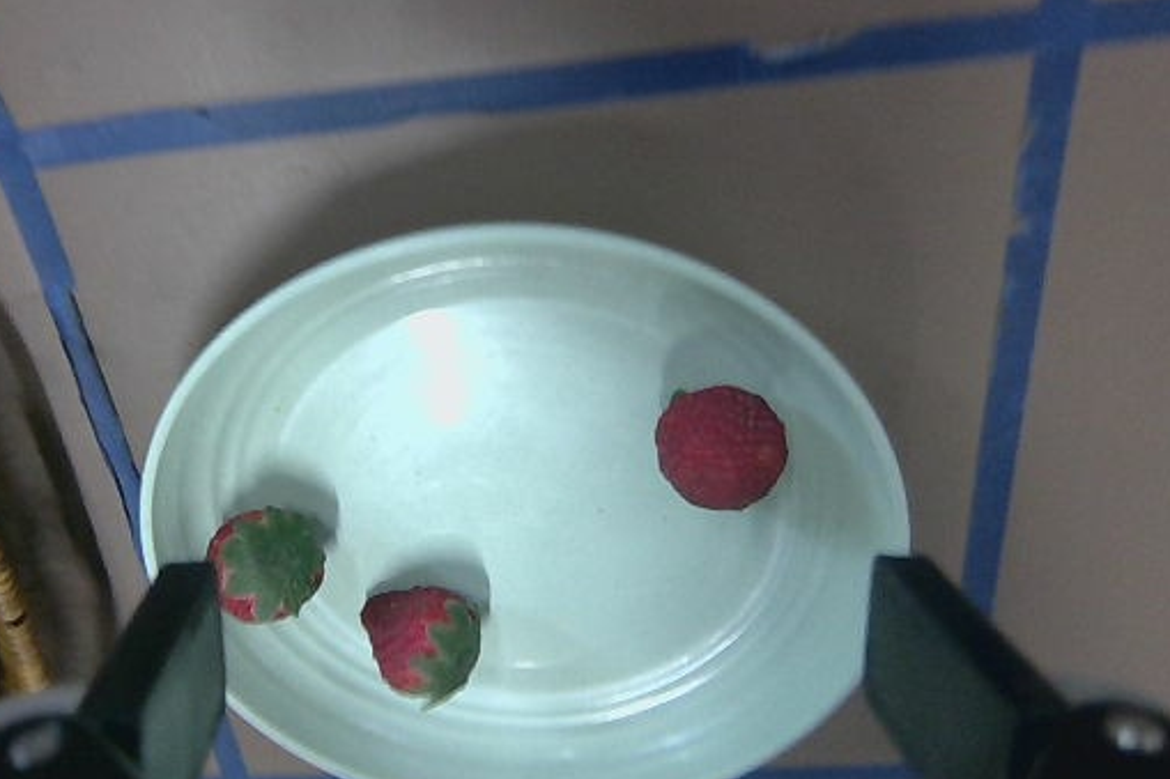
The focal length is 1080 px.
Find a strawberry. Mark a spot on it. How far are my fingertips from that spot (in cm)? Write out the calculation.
Where the fingertips would meet: at (540, 580), depth ≈ 15.9 cm
Strawberry: at (718, 437), depth ≈ 25.0 cm
Ahead = object depth - fingertip depth = 25.0 - 15.9 = 9.1 cm
Right of the fingertips ≈ 4.8 cm
Down from the fingertips ≈ -1.1 cm
Distance = sqrt(ahead^2 + right^2 + down^2) = sqrt(9.1^2 + 4.8^2 + (-1.1)^2) = 10.3 cm
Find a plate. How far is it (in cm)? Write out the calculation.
Location: (453, 391)
Opposite edges: (141, 521), (906, 521)
Size in the image = 906 - 141 = 765 px
True size ≈ 19.2 cm
Depth = focal length * true size / size in the image = 1080 * 19.2 / 765 = 27.1 cm
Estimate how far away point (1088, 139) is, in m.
0.234
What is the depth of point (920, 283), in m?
0.255
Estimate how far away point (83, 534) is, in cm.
31.8
